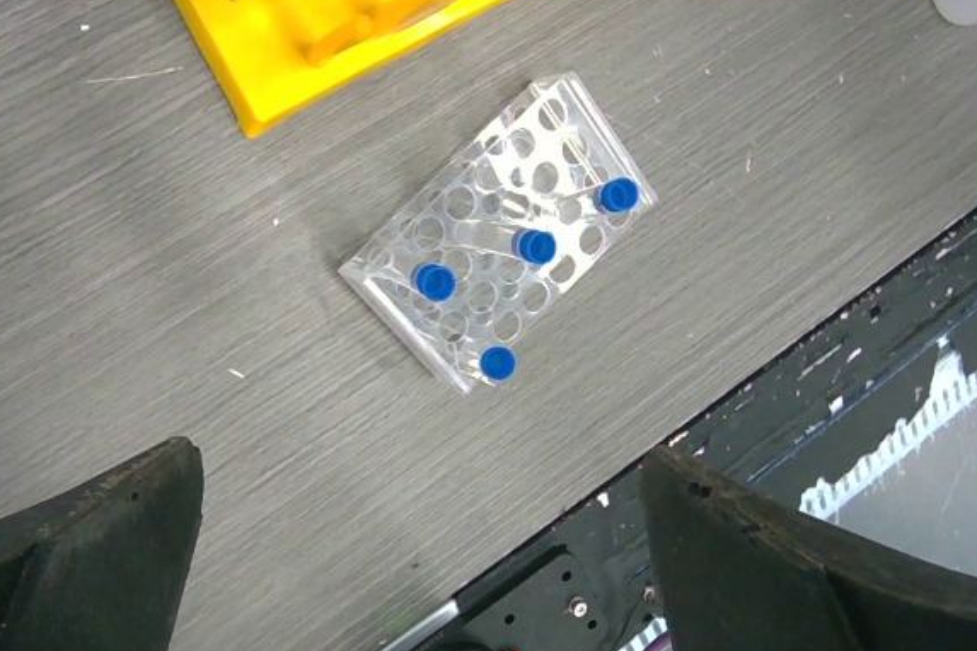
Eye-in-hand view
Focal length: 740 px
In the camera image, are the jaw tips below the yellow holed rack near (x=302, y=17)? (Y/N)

Y

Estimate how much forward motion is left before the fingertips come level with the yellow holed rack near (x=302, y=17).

21.1 centimeters

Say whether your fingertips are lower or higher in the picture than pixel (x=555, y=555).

higher

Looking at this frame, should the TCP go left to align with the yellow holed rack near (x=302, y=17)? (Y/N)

Y

